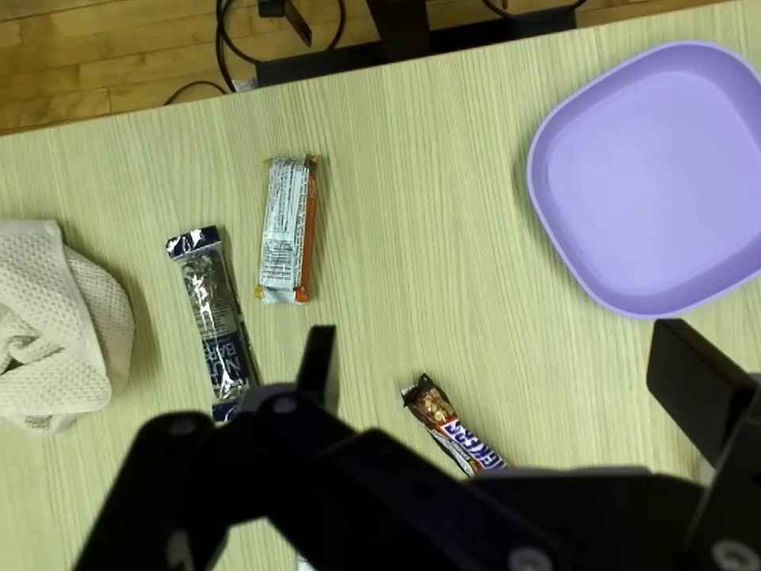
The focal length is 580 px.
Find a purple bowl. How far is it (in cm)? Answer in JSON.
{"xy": [657, 182], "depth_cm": 45.6}
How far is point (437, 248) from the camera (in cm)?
48.2
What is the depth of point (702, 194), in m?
0.453
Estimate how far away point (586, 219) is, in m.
0.465
